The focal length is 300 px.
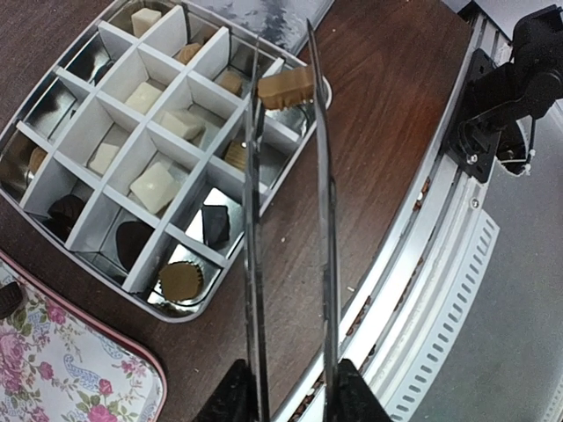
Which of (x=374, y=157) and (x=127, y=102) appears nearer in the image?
(x=127, y=102)

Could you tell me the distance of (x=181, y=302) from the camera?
7.08 inches

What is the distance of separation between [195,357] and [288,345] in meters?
0.071

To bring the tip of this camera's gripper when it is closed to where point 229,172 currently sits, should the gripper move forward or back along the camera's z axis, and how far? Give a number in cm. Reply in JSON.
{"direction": "forward", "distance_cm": 7.3}

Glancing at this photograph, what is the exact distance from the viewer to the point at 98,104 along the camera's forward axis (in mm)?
157

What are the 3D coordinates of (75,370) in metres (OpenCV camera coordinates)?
(-0.164, 0.116, 0.166)

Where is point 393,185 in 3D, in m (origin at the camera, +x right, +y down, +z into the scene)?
(0.092, -0.030, 0.251)

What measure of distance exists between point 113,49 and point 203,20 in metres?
0.073

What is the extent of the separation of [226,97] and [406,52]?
0.748 feet

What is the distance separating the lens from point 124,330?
0.612 ft

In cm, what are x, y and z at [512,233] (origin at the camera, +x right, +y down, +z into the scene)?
(26.5, 1.7, 28.4)

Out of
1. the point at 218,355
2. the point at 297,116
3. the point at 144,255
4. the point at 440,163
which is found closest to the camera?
the point at 144,255

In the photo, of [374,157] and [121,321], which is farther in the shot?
[374,157]

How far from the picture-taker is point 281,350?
0.700ft

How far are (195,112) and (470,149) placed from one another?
0.253 metres

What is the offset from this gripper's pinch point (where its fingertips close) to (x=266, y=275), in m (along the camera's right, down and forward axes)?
(-0.018, -0.011, 0.124)

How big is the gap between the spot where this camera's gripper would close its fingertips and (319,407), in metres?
0.163

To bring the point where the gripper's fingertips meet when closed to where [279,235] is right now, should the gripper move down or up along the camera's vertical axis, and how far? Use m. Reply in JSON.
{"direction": "up", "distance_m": 0.041}

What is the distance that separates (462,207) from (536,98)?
5.28 inches

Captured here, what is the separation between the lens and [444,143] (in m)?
0.267

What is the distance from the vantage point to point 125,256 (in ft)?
0.569

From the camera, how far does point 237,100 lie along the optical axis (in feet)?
0.560

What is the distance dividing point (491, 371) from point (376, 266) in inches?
8.36

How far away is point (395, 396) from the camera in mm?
229

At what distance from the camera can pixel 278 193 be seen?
0.225 metres

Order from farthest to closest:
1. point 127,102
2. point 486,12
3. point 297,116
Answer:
1. point 486,12
2. point 297,116
3. point 127,102

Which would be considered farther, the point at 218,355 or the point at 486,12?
the point at 486,12
